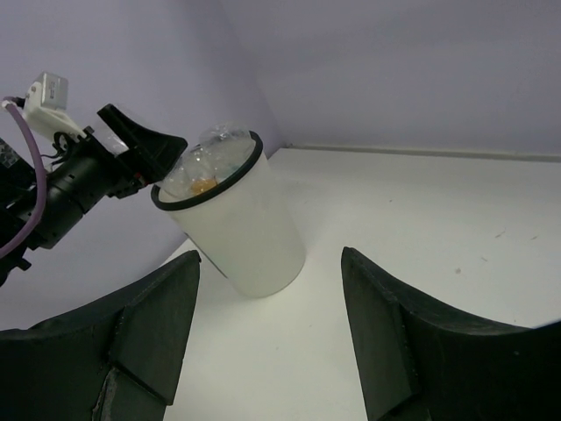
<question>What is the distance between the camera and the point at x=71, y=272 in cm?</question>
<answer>I'd say 72.5cm.</answer>
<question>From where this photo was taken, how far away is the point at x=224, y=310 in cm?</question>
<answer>That's 63.7cm.</answer>
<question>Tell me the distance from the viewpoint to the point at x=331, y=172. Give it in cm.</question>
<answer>83.9cm, roughly.</answer>
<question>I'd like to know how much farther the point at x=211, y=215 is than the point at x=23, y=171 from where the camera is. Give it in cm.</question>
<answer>Roughly 15.8cm farther from the camera.</answer>
